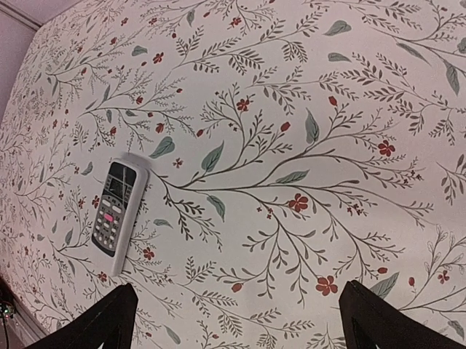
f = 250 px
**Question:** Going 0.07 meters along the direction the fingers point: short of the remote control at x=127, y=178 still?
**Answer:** Yes

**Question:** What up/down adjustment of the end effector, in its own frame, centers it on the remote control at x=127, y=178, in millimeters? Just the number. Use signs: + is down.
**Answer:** 22

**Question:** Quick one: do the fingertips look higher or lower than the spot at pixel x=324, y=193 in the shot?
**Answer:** Lower

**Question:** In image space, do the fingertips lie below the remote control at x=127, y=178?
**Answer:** Yes

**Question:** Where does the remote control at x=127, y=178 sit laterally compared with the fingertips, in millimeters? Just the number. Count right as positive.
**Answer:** -115

